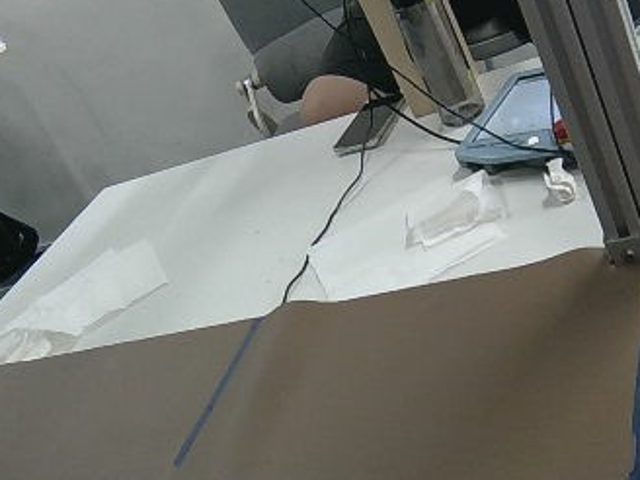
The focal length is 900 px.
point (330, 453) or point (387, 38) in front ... point (330, 453)
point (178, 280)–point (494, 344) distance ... 72.4cm
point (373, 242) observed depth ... 114.7cm
